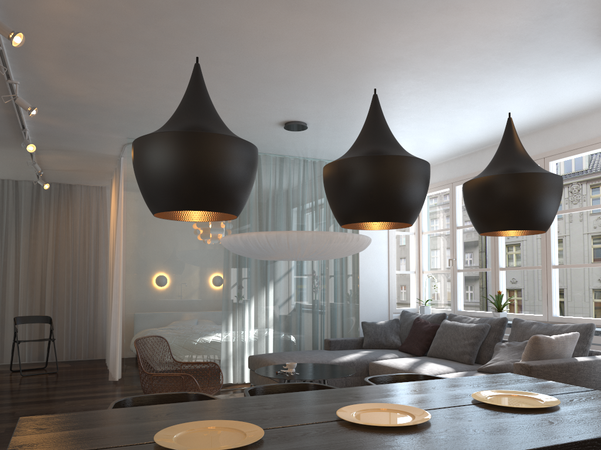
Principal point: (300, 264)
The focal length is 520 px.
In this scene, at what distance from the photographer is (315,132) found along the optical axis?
5.40 metres

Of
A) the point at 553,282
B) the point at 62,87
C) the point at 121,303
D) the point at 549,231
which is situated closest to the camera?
the point at 62,87

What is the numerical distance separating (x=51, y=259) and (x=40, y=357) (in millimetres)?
1476

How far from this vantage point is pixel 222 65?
149 inches

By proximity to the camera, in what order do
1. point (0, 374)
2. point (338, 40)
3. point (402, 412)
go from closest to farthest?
1. point (402, 412)
2. point (338, 40)
3. point (0, 374)

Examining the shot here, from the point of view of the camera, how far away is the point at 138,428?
1.83 metres

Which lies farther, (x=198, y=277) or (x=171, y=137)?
(x=198, y=277)

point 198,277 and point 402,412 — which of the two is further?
point 198,277

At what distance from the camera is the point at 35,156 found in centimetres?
641

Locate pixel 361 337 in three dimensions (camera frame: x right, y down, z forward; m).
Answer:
(0.74, 0.90, 6.30)

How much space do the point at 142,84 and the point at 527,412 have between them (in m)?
3.61

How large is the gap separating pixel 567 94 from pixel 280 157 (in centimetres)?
317

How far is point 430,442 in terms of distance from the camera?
1.67 metres

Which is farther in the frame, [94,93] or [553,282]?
[553,282]

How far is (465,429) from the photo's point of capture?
181 cm

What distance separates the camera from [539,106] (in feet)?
15.3

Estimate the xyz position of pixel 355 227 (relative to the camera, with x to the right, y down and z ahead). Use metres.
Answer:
(0.23, -0.15, 2.13)

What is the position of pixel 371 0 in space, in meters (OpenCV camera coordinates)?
(0.40, -1.48, 2.92)

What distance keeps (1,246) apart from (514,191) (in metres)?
7.65

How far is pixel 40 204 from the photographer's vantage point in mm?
7899

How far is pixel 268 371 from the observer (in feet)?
14.1

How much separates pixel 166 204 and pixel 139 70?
272cm

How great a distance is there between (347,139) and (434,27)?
2.46 m
